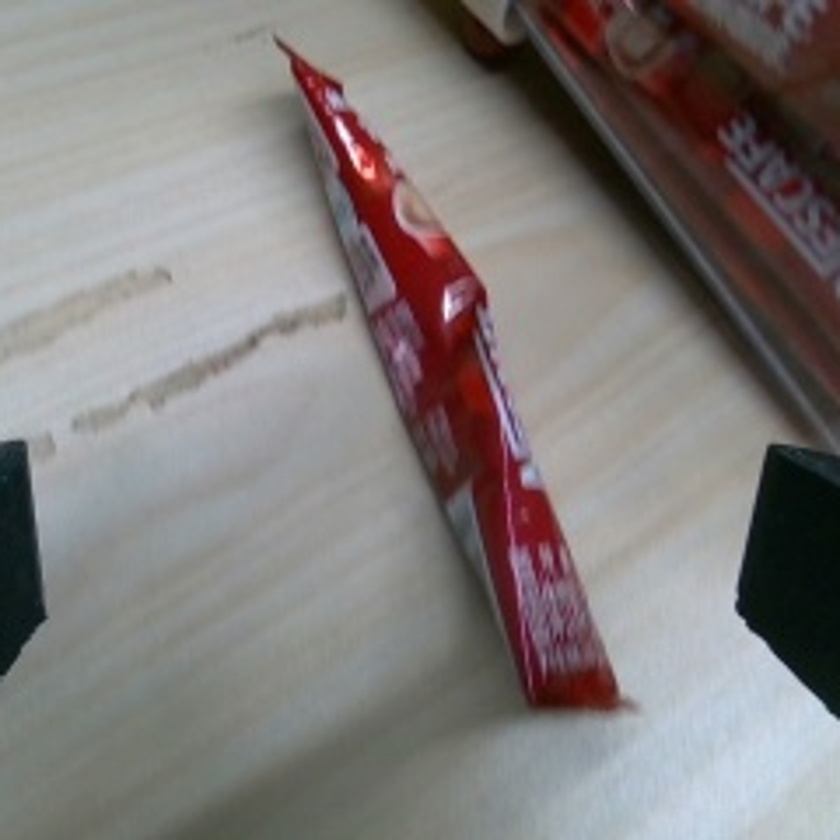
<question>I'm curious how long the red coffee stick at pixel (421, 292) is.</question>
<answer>0.119 m.</answer>
